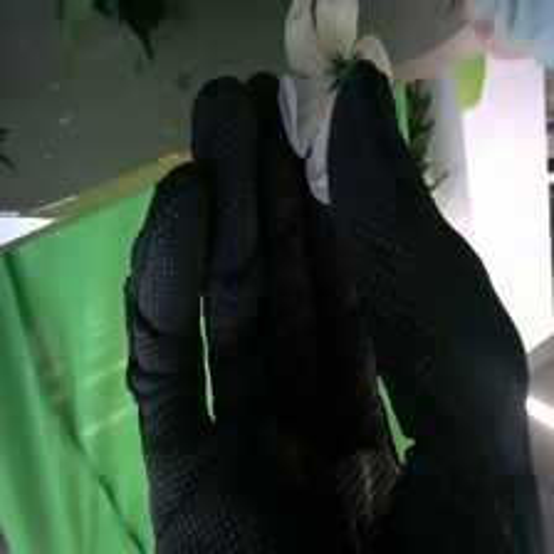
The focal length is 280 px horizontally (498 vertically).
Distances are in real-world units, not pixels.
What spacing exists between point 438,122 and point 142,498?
8.882 feet

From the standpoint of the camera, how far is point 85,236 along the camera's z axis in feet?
3.733

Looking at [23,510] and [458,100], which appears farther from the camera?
[458,100]

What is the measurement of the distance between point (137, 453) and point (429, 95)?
8.710 feet

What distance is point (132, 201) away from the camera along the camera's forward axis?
1.159m

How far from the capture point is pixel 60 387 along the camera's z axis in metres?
1.138

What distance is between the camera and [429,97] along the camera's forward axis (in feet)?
8.010

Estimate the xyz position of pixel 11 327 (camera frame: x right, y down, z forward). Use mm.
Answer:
(-1046, 115, 1080)

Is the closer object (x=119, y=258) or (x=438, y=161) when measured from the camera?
(x=119, y=258)

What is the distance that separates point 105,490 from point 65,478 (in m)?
0.152

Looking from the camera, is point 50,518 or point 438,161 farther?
point 438,161

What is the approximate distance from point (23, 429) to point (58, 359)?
18.8 centimetres

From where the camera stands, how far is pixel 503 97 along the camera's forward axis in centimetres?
251.1

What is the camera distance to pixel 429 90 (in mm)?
2431

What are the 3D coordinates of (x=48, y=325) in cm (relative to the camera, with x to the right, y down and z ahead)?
(-93.8, 11.4, 112.1)

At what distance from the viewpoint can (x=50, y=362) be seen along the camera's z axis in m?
1.125

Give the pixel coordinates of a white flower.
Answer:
(325, 75)

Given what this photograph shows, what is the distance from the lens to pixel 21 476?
1.107 m
